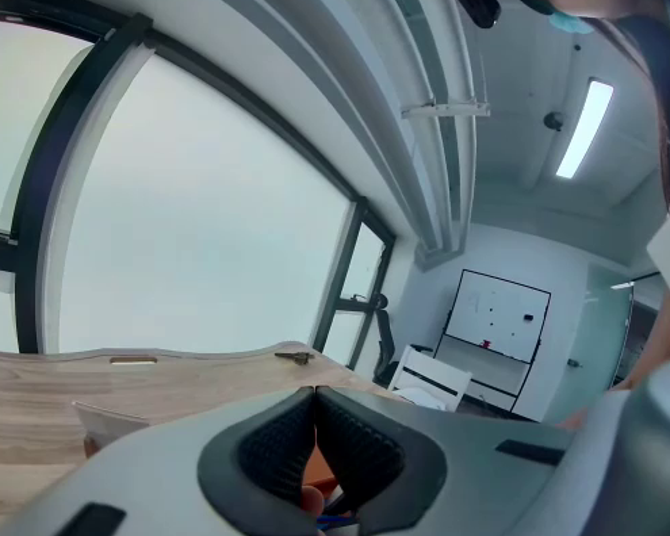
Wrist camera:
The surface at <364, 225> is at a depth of 180 centimetres.
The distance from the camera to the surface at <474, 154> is 103 centimetres.
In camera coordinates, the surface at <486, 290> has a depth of 227 centimetres.
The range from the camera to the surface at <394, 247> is 227 centimetres.
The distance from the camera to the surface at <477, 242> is 266 centimetres.
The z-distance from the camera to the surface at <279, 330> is 124 centimetres.
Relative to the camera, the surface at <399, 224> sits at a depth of 192 centimetres.
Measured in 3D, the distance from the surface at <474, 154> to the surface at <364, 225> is 99 centimetres.
